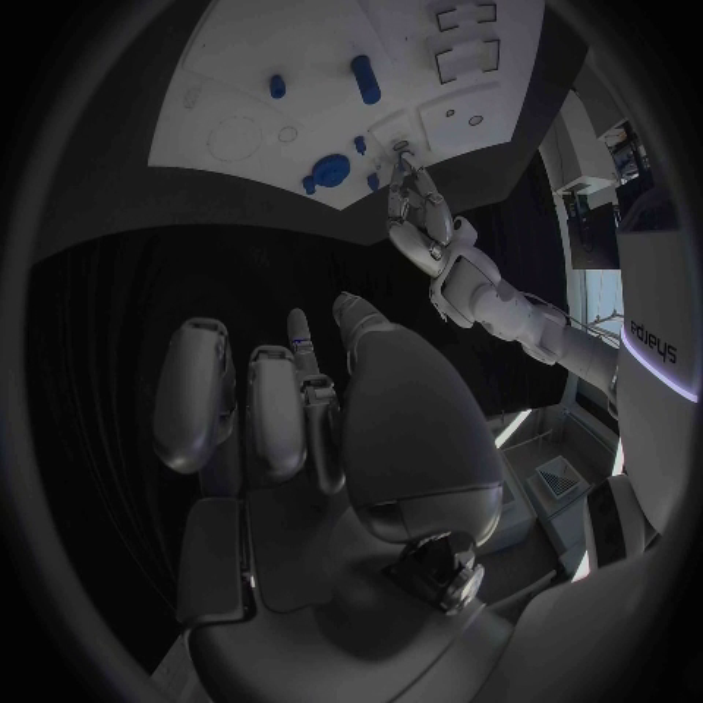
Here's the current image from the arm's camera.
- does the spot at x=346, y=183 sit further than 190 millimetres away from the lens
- Yep
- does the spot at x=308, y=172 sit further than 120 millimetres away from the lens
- Yep
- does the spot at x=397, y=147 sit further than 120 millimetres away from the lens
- Yep
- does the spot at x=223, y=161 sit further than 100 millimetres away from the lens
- Yep
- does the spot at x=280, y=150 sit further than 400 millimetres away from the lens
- Nope
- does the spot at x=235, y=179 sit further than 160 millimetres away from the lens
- Yep
